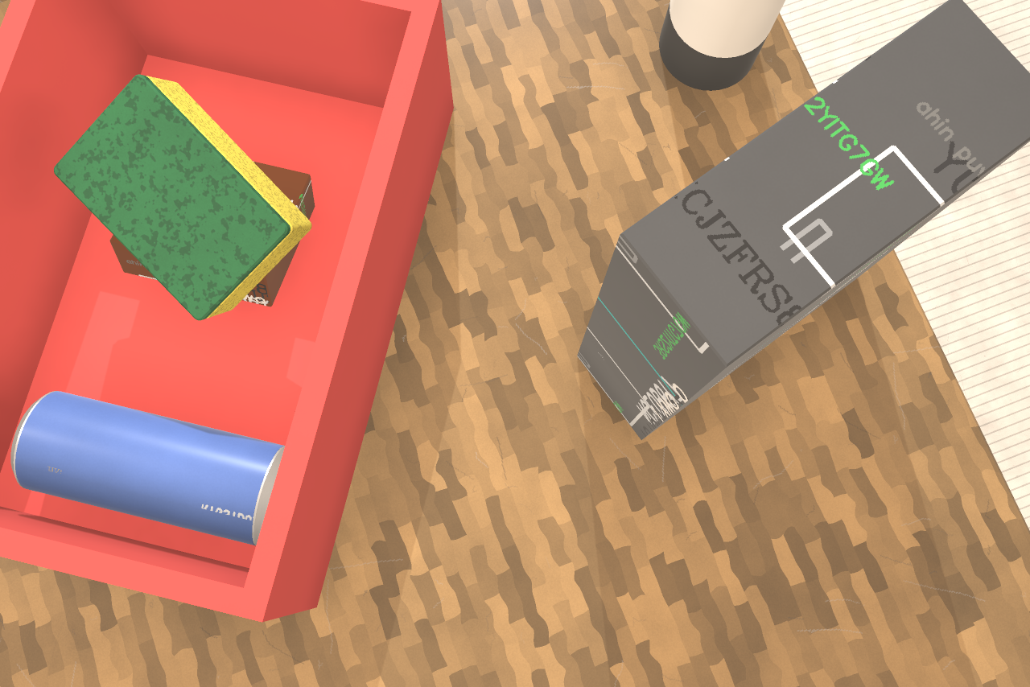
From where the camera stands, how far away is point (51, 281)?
1.774ft

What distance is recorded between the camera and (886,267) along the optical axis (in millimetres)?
567

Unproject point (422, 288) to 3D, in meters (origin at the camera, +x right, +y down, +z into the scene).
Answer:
(-0.053, -0.032, 0.562)

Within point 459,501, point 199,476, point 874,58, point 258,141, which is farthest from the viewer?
point 258,141

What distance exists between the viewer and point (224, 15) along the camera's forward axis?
517 millimetres

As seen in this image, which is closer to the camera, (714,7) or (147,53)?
(714,7)

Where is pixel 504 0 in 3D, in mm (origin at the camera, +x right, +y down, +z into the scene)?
(-7, -213, 602)

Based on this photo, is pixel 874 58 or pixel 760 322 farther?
pixel 874 58

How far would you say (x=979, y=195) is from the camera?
149.1 cm

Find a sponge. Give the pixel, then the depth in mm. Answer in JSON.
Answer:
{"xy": [182, 196], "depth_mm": 465}

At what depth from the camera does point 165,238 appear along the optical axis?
0.470 m

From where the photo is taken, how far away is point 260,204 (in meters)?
0.462

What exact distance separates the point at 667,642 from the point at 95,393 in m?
0.344

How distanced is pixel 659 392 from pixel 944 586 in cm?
22.1

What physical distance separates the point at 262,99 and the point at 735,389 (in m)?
0.328

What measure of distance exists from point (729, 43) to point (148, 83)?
304 mm

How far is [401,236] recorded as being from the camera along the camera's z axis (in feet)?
1.684

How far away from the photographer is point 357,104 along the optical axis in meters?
0.583
